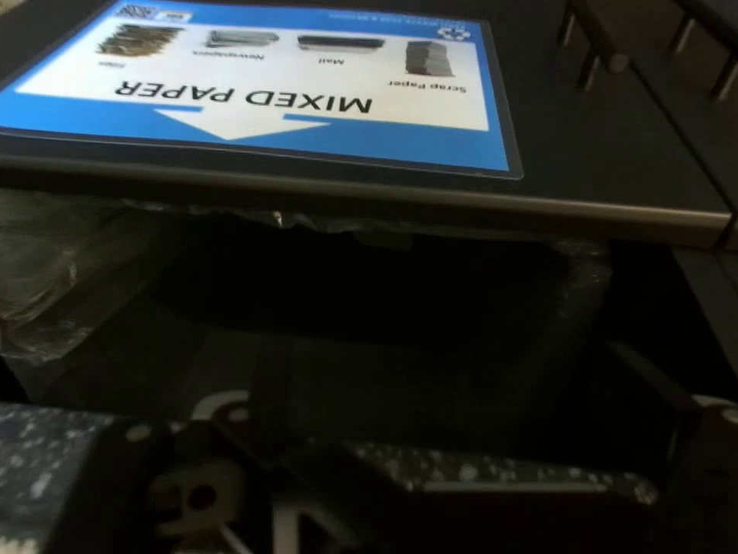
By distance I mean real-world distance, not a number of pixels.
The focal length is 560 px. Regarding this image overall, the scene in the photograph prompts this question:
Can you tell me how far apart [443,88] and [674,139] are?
12.7 centimetres

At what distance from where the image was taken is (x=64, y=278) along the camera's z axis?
1.253ft

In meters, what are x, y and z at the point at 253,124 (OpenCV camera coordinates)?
(-0.061, -0.080, 0.293)

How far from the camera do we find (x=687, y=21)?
0.395 metres

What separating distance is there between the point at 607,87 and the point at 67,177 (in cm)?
31.1

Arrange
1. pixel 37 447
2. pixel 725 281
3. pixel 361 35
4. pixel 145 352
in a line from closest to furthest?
pixel 37 447, pixel 725 281, pixel 361 35, pixel 145 352

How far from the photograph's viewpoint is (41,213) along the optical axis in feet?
1.120

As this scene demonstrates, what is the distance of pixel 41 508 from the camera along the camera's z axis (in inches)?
4.89

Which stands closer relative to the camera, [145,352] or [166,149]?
[166,149]

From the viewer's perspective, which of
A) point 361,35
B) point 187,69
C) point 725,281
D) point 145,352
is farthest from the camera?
point 145,352

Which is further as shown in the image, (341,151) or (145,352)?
(145,352)

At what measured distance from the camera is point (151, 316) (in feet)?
1.625

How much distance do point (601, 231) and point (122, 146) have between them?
0.762 ft

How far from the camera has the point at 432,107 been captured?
32.0 cm

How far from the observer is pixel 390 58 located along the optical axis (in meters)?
0.367

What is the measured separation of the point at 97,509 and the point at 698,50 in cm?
46.3

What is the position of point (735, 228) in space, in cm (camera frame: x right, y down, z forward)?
(16.4, -2.1, 26.3)

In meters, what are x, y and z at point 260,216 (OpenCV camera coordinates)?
(-0.056, -0.031, 0.285)

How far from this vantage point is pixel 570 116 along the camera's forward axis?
0.321m

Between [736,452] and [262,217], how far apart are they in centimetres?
23.0

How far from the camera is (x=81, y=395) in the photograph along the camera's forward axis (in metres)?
0.443

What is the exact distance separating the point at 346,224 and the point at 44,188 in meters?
0.151
